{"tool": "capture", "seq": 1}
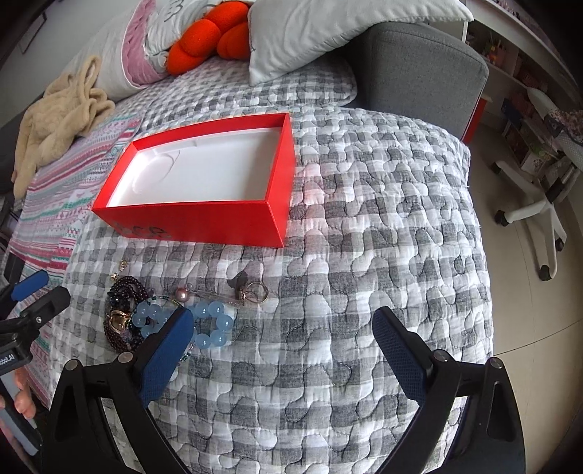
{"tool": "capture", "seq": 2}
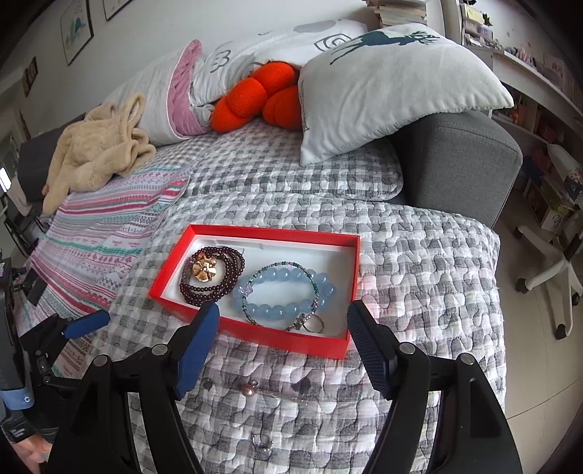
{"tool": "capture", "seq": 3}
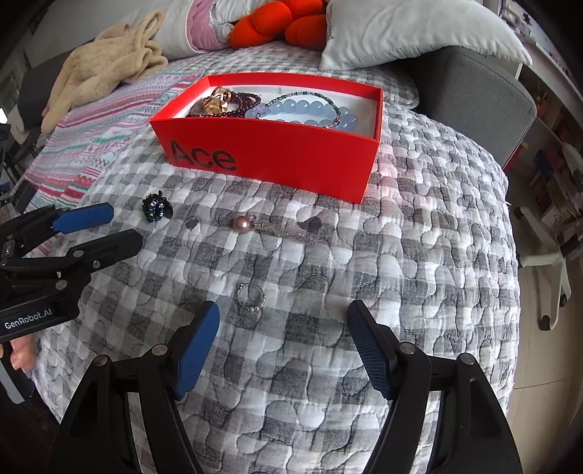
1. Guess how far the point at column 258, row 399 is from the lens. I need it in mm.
Approx. 98 millimetres.
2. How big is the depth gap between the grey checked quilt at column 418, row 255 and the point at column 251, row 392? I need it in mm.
Approx. 34 millimetres.
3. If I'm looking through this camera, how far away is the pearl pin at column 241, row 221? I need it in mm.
Approx. 144 millimetres.
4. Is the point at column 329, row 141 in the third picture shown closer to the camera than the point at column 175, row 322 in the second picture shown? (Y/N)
Y.
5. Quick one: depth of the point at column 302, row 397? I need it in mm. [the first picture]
Approx. 120 millimetres.
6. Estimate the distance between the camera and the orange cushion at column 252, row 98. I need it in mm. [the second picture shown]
Approx. 540 millimetres.
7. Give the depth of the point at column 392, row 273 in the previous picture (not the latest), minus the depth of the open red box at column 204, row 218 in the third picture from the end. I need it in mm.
75 millimetres.
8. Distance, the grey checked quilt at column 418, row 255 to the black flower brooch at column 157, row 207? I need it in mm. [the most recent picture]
Approx. 193 millimetres.
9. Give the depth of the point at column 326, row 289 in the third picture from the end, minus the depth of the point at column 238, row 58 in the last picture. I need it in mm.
-257 millimetres.
